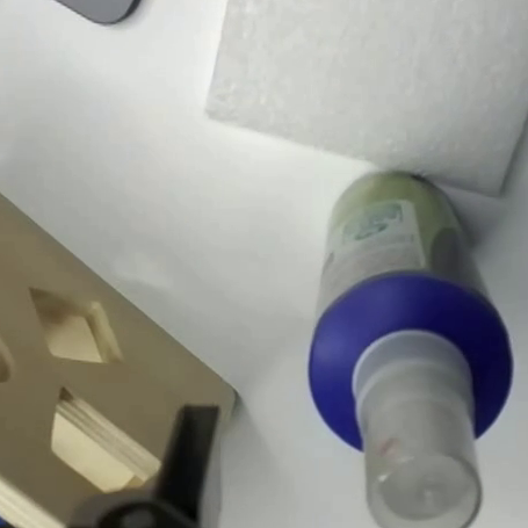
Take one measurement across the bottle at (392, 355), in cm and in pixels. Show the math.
True span ≈ 4.9 cm
Edges: (311, 343), (511, 373)
Apparent span = √((511 − 311)² + (373 − 343)²) = 202 px
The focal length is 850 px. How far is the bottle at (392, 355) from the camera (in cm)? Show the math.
Distance = focal length × true span / apparent span = 850 × 4.9 / 202 = 20.6 cm
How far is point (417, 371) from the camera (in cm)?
18.5
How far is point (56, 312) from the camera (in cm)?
32.8
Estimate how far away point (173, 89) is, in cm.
32.3
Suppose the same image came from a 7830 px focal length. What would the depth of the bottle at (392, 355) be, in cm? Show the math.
Distance = focal length × true span / apparent span = 7830 × 4.9 / 202 = 189.9 cm
